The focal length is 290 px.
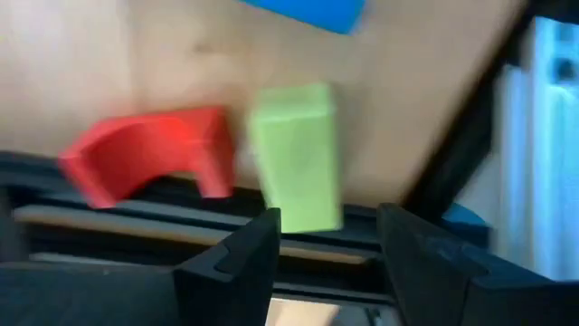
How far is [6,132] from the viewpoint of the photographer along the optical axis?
0.467 feet

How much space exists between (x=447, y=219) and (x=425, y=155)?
0.037 meters

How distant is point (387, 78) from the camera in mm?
125

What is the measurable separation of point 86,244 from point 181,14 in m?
0.133

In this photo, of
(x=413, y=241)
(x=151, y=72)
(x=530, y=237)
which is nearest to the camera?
(x=413, y=241)

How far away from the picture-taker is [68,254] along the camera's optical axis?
0.156m

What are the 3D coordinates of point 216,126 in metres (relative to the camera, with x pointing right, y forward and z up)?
(-0.032, 0.123, 0.017)

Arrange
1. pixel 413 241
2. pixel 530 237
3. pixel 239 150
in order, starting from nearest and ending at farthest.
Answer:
pixel 413 241
pixel 530 237
pixel 239 150

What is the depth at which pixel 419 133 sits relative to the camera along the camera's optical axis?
0.143 metres

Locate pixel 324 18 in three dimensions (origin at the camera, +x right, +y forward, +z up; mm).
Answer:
(9, 82, 42)

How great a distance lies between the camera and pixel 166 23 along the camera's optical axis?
0.111 meters

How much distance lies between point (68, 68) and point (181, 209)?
78mm

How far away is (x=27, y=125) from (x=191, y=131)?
3.57 inches

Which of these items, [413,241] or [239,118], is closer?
[413,241]

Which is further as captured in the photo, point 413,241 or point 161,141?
point 161,141

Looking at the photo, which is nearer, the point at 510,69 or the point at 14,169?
the point at 510,69

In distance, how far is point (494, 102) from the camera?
0.121 metres

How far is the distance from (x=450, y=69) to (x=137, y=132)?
0.138 metres

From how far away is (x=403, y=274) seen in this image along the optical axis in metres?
0.083

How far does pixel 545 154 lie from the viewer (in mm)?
104

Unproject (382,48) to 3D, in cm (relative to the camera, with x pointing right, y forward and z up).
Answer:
(3.6, 11.7, 4.7)

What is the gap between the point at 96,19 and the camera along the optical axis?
0.362 ft

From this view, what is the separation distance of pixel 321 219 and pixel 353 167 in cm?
3.8
